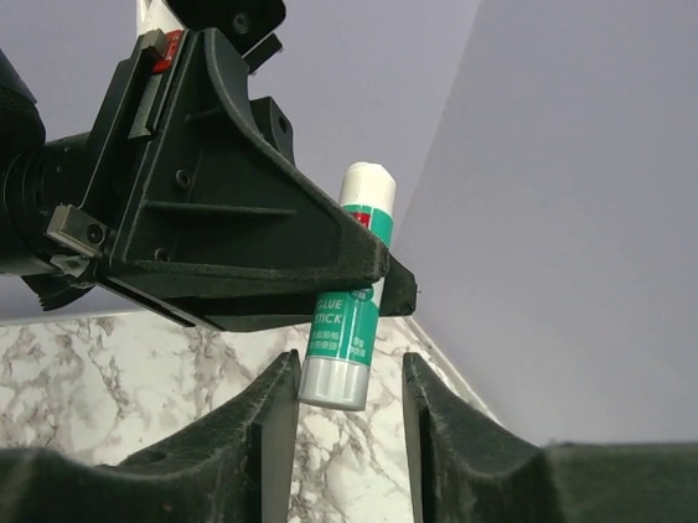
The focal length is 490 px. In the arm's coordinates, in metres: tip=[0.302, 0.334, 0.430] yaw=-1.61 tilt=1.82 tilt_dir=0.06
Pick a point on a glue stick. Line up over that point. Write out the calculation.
Glue stick: at (336, 371)
Spot straight below the gripper: (355, 364)
Offset right in the picture ≈ -0.007 m
Offset up in the picture ≈ -0.015 m
Picture right, in the arm's axes = (cos(yaw), sin(yaw)) = (cos(-1.61), sin(-1.61)) = (-0.039, -0.999)
Picture up, in the arm's axes = (-sin(yaw), cos(yaw)) = (0.999, -0.039)
Move = offset right × picture right + offset up × picture up = -0.007 × (-0.039, -0.999) + (-0.015) × (0.999, -0.039) = (-0.015, 0.008) m
Goal = tip + move = (0.302, 0.334) + (-0.015, 0.008) = (0.287, 0.342) m
Length of the move = √((-0.015)² + 0.008²) = 0.017 m
Lined up before moving (within 0.02 m)? 0.017 < 0.02, so yes
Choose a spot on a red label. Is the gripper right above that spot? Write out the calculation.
Red label: at (174, 37)
Spot straight below the gripper: (355, 364)
Offset right in the picture ≈ -0.092 m
Offset up in the picture ≈ 0.090 m
Picture right, in the arm's axes = (cos(yaw), sin(yaw)) = (cos(-1.61), sin(-1.61)) = (-0.039, -0.999)
Picture up, in the arm's axes = (-sin(yaw), cos(yaw)) = (0.999, -0.039)
Move = offset right × picture right + offset up × picture up = -0.092 × (-0.039, -0.999) + 0.090 × (0.999, -0.039) = (0.093, 0.088) m
Goal = tip + move = (0.302, 0.334) + (0.093, 0.088) = (0.395, 0.422) m
Length of the move = √(0.093² + 0.088²) = 0.128 m
Lined up (within 0.02 m)? 0.128 ≥ 0.02, so no
